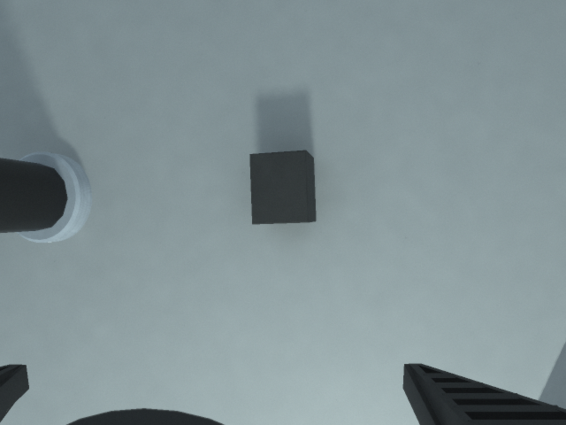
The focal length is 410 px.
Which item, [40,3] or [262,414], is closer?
[262,414]

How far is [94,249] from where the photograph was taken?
411 millimetres

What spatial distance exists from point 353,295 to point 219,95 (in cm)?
22.0

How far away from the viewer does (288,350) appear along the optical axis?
1.213ft

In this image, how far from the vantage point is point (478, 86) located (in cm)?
33.7

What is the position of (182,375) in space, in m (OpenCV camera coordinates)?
(-0.096, 0.156, 0.391)

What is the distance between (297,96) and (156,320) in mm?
250

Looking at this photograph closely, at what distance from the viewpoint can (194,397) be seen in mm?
388

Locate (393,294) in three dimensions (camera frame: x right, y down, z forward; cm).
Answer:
(9.5, 7.0, 35.1)

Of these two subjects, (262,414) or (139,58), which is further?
(139,58)

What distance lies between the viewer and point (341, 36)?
36.1 centimetres

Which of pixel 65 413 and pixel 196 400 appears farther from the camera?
pixel 65 413

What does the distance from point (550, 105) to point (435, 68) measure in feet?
0.31

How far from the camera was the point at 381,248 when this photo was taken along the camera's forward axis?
1.158 feet

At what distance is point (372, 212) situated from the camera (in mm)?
355

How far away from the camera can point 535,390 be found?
328 mm

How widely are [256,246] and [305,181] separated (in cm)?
9.1
